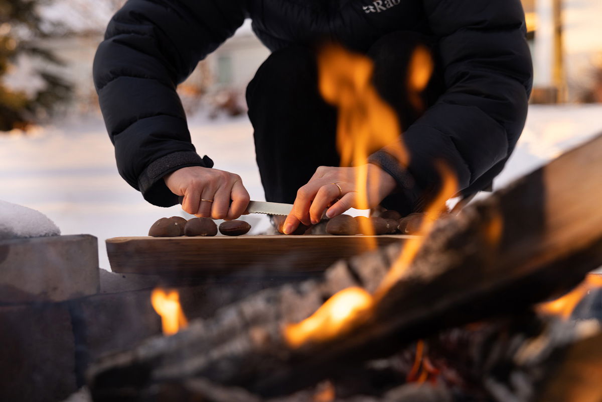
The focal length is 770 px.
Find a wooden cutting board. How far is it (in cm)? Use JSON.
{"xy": [234, 254], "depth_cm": 90.9}
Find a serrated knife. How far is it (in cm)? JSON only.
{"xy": [264, 207], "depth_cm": 99.6}
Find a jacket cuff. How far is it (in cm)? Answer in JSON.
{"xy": [163, 168], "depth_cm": 102.4}
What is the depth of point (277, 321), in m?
0.712
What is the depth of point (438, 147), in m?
0.980
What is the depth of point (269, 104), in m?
1.242
